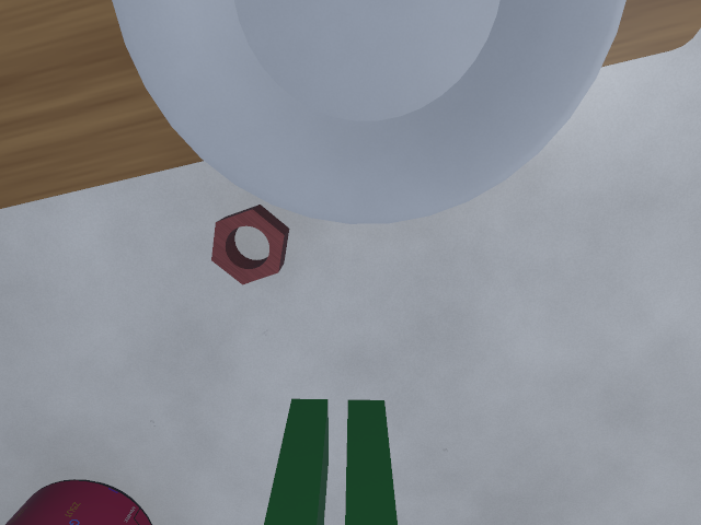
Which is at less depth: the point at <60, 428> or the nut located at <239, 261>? the nut located at <239, 261>
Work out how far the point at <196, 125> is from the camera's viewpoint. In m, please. approximately 0.153 m
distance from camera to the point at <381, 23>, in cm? approximately 15.5 cm
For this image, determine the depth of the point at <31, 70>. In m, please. approximately 0.165 m
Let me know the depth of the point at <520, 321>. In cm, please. approximately 18.8 cm
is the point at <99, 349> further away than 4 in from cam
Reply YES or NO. YES
